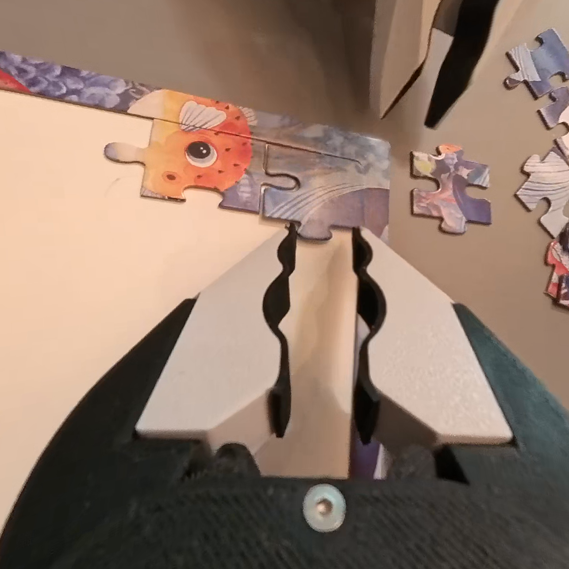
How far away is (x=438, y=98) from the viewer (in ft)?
0.49

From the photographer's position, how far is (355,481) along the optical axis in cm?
5.4

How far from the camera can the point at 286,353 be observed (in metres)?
0.08

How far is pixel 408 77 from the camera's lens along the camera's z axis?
126 millimetres

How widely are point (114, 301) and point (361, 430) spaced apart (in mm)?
108

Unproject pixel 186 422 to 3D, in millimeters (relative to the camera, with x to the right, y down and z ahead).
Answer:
(-17, 25, 69)

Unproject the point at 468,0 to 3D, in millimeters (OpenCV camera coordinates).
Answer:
(76, -117, 130)

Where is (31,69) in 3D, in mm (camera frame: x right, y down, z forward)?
(-97, -85, 147)

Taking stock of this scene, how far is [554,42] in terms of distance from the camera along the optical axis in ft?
0.65

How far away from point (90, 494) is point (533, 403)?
0.08m

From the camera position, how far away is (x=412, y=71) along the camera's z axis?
0.409ft

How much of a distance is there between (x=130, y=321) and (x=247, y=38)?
0.14m

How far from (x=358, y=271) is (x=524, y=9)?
222 millimetres

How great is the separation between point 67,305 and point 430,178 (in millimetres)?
168

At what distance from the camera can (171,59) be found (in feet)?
0.52

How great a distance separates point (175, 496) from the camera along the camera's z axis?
0.182 ft

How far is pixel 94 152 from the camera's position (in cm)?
14.8
